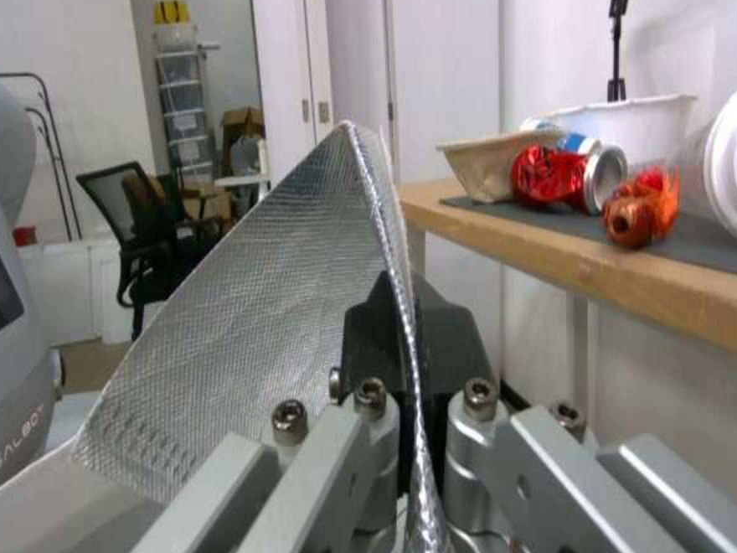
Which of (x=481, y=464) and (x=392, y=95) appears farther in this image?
(x=392, y=95)

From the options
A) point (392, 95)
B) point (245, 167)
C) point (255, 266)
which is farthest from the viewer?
point (245, 167)

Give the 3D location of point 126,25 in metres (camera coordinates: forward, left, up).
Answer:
(2.990, 1.789, 1.394)

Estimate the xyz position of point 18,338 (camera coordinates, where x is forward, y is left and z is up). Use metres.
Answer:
(0.251, 0.219, -0.029)

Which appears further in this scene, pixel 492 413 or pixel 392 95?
pixel 392 95

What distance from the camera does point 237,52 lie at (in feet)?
14.02

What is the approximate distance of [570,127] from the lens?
25.97 inches

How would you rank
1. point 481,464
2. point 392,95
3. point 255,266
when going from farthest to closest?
point 392,95 > point 255,266 > point 481,464

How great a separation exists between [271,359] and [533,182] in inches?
15.73

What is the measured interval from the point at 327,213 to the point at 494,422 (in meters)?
0.09

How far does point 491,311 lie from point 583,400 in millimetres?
471

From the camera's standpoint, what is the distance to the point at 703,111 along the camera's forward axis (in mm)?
813

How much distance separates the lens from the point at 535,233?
38.0 centimetres

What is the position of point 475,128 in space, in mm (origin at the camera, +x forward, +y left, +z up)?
(1383, -363, 375)

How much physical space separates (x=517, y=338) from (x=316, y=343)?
1508 mm

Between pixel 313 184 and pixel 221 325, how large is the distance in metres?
0.06

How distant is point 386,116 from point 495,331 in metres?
0.77

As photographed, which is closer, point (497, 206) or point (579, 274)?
point (579, 274)

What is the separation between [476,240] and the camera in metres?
0.46

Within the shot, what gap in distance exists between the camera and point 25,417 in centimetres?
25.3

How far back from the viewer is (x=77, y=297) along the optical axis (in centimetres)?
259.2

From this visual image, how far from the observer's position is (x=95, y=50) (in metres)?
2.93

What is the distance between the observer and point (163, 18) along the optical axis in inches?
143.51
